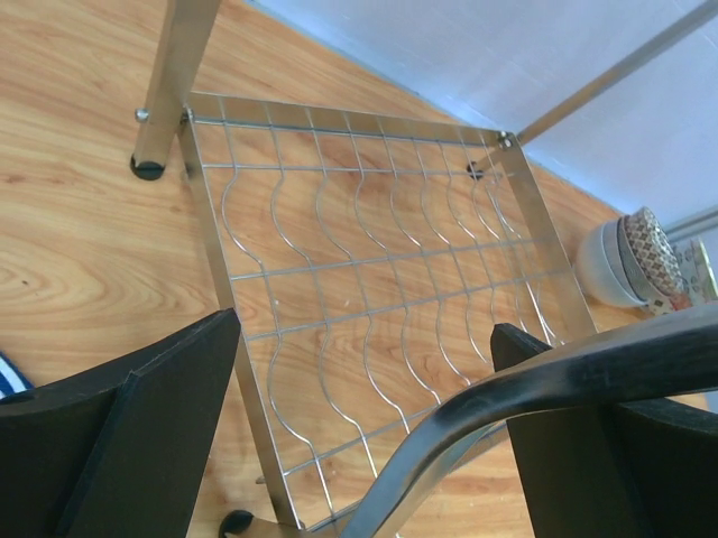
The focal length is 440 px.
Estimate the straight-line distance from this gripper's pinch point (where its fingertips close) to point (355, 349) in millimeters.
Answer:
226

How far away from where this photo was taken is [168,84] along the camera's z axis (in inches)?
10.09

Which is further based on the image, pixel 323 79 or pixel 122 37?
pixel 323 79

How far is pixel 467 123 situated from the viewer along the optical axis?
0.598m

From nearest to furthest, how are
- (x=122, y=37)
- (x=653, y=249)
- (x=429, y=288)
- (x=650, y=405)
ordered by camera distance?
(x=650, y=405), (x=122, y=37), (x=429, y=288), (x=653, y=249)

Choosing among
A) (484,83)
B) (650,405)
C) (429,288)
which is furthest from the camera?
(484,83)

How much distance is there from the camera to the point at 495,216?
552mm

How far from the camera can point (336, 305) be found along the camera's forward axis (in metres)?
0.375

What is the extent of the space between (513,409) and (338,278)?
0.314 meters

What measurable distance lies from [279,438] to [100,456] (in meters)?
0.251

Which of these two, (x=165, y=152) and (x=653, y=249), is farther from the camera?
(x=653, y=249)

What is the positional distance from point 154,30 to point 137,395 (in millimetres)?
391

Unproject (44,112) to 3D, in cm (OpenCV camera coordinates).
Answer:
(-22.2, -11.1, 29.8)

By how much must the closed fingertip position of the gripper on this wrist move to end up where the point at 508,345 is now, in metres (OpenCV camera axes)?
(0.044, 0.003, -0.017)

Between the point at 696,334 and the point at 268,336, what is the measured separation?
304mm

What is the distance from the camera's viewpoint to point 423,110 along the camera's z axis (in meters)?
0.548

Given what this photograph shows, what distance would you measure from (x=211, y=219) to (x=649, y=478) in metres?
0.291

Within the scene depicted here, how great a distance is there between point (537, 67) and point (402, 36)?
0.581 ft

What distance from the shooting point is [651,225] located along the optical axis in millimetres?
538

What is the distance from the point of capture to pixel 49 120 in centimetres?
29.8

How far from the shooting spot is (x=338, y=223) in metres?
0.409

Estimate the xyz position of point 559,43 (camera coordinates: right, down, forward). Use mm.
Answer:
(228, -271, 510)

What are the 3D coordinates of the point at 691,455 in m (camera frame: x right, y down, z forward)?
(0.043, 0.024, 0.058)

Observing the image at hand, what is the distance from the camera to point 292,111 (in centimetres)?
40.5

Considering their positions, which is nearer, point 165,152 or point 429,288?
point 165,152

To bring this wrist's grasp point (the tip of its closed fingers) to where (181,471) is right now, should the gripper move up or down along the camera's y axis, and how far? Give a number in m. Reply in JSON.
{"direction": "down", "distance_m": 0.031}

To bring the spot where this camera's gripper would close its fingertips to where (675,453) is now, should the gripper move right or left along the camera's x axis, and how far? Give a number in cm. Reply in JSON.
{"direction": "right", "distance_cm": 4.4}
